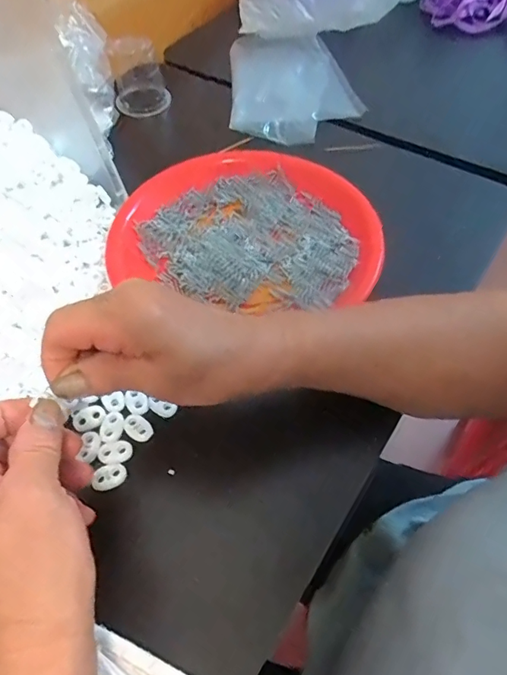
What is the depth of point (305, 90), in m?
0.548
